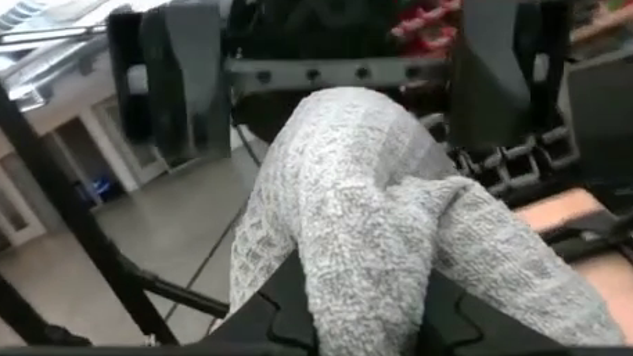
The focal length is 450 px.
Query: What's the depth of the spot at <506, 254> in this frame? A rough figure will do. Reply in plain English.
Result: Measured from the camera, the spot at <506, 254> is 0.10 meters away.
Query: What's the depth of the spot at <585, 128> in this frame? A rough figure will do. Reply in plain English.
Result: Measured from the camera, the spot at <585, 128> is 1.91 meters away.
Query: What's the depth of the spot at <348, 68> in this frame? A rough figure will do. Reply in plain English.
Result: Measured from the camera, the spot at <348, 68> is 0.19 meters away.
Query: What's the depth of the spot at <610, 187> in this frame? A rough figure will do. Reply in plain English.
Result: Measured from the camera, the spot at <610, 187> is 1.91 meters away.
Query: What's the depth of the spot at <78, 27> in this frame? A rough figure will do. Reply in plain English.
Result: Measured from the camera, the spot at <78, 27> is 4.07 meters away.
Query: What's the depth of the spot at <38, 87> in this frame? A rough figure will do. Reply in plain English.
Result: Measured from the camera, the spot at <38, 87> is 4.47 meters away.
